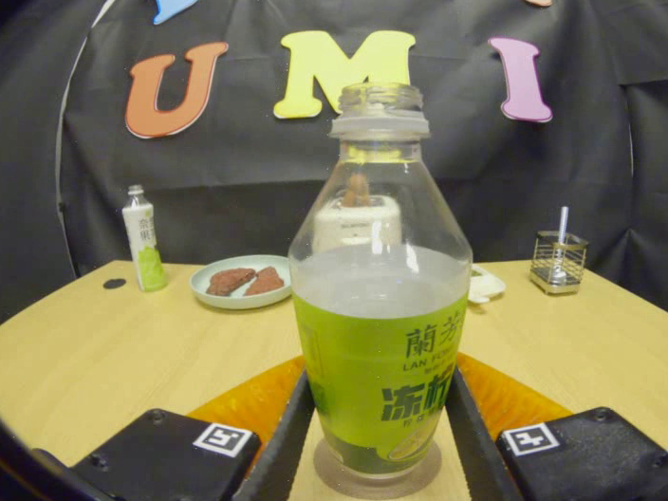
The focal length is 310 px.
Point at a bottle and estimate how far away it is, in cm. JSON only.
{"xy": [380, 252], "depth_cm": 9.0}
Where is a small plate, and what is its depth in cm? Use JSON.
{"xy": [254, 262], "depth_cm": 55.5}
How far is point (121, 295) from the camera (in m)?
0.400
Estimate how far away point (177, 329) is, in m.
0.335
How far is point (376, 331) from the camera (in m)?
0.087
